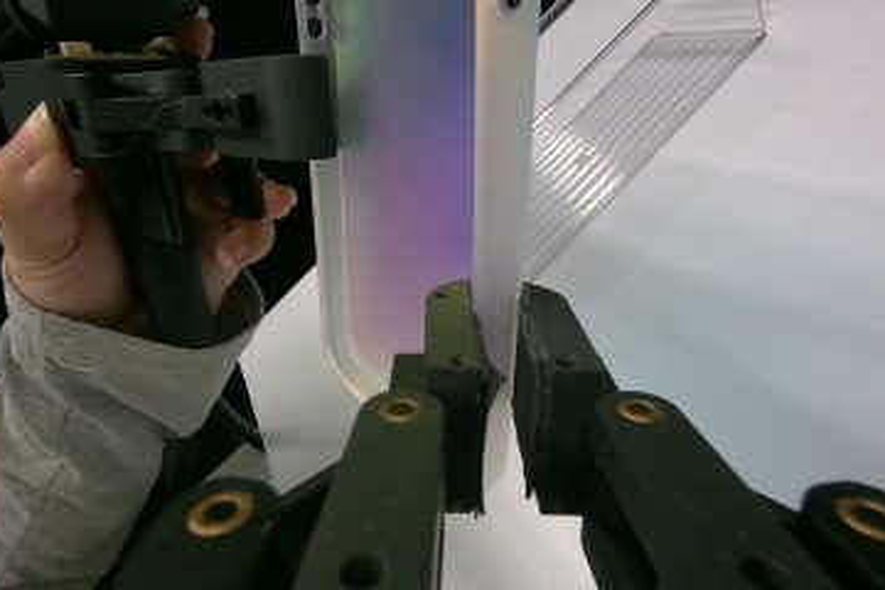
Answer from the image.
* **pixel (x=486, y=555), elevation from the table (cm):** 0.0
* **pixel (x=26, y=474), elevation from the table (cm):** 13.3
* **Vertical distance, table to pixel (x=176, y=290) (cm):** 15.0
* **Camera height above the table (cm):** 20.4
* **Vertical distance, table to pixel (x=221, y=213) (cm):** 15.8
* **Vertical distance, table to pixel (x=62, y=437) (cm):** 13.6
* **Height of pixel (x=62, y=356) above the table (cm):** 16.3
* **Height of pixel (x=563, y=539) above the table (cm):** 0.0
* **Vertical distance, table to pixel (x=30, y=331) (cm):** 17.6
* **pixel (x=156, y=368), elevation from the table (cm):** 13.3
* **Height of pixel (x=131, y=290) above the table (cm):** 16.0
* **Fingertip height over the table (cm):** 13.2
